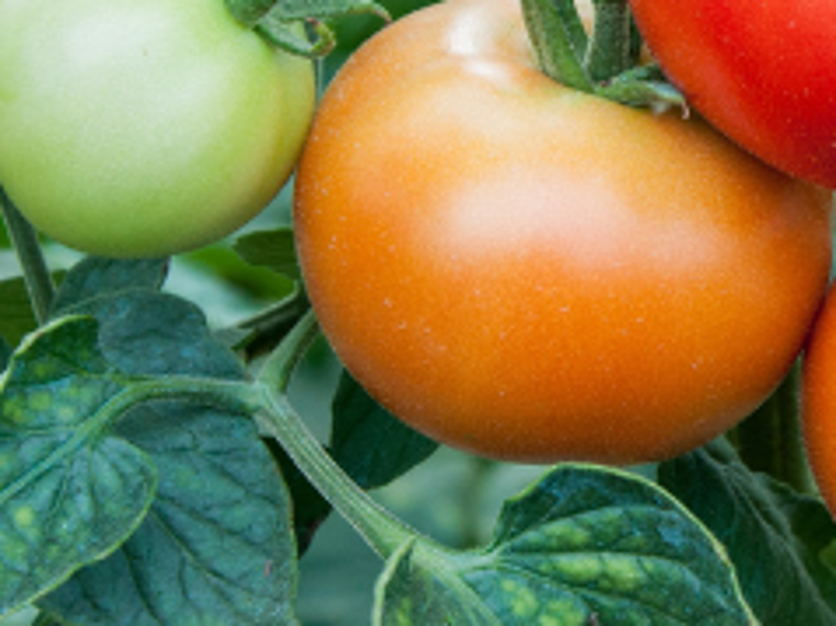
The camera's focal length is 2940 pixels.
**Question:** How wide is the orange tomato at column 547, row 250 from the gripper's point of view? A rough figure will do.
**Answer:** 3in.

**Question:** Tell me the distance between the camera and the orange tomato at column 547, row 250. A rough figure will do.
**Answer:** 16in.

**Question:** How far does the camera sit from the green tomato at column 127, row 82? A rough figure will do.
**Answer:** 16in.

